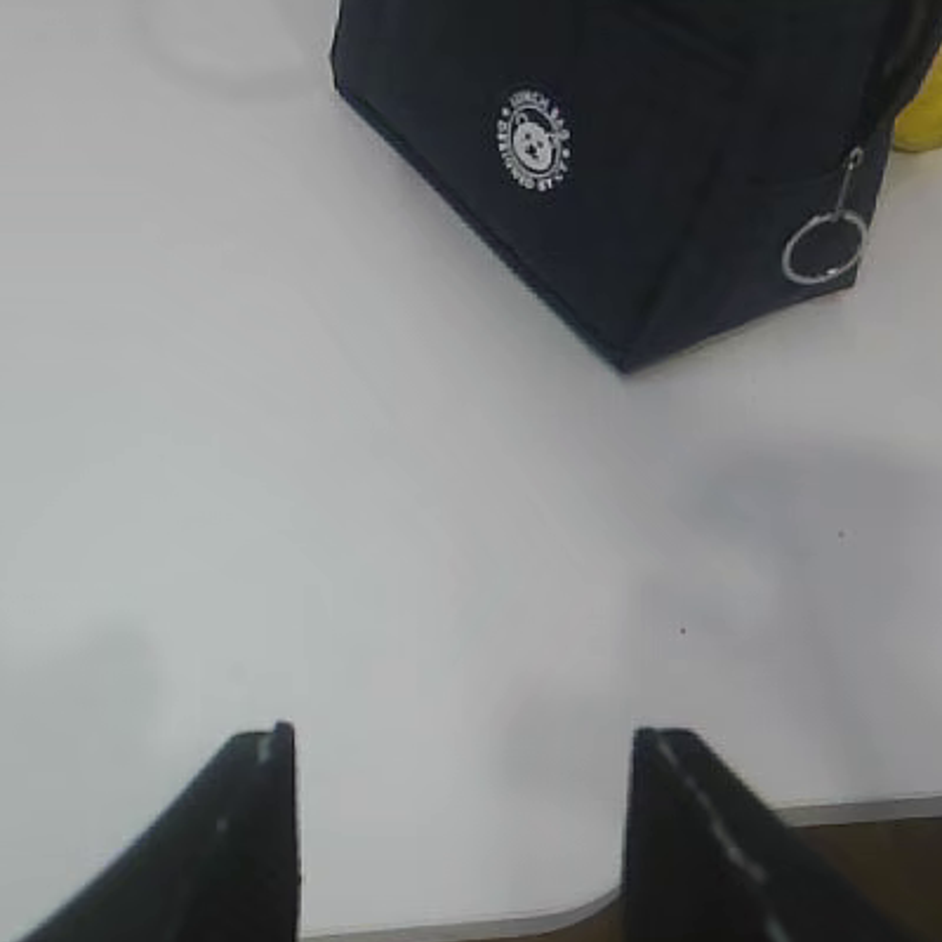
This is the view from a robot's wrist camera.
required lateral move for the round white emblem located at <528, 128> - Right.
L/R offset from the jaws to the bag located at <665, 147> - 64 mm right.
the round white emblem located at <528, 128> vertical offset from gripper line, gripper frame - 51 mm up.
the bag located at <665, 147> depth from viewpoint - 355 mm.
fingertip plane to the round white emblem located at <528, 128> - 311 mm.
